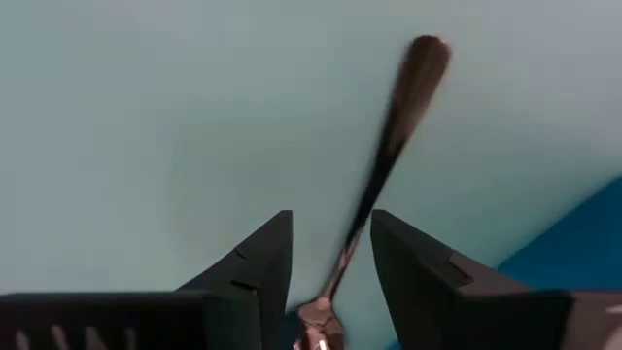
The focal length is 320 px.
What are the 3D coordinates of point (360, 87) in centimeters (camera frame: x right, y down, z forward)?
(2.0, -3.5, 12.6)

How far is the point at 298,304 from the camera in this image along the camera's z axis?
14.4cm

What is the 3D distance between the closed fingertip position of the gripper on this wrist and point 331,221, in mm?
27

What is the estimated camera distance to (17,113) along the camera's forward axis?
0.137 metres

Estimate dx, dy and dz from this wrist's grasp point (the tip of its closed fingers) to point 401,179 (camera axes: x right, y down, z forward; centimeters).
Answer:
(2.7, -1.7, 2.2)

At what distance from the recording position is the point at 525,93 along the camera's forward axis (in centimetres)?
12.2

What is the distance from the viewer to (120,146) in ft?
0.447

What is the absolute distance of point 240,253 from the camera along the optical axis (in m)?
0.073

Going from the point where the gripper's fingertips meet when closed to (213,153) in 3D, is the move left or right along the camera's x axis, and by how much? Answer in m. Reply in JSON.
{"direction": "left", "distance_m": 0.052}

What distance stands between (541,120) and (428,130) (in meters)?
0.044

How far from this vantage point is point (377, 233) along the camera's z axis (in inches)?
3.97

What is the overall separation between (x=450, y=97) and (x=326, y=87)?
0.049 meters

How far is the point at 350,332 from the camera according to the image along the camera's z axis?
5.71 inches

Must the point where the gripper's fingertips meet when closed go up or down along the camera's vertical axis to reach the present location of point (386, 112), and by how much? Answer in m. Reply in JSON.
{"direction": "up", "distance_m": 0.044}

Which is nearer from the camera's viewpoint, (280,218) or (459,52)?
(280,218)

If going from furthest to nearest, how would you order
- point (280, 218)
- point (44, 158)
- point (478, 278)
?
point (44, 158), point (280, 218), point (478, 278)

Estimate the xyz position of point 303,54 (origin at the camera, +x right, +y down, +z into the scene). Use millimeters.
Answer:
(-3, -47, 125)

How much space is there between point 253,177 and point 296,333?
0.244 feet

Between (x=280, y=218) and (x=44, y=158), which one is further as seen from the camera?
(x=44, y=158)

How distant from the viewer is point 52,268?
0.490ft

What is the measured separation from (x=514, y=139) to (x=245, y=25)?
116mm

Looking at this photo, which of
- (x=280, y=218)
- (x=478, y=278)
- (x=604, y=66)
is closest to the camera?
(x=478, y=278)

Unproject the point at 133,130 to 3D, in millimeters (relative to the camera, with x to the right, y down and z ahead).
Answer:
(-75, -19, 135)

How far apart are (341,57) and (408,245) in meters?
0.079

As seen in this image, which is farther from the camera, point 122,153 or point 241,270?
point 122,153

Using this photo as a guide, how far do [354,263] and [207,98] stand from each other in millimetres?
94

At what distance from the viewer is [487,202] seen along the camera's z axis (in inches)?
5.14
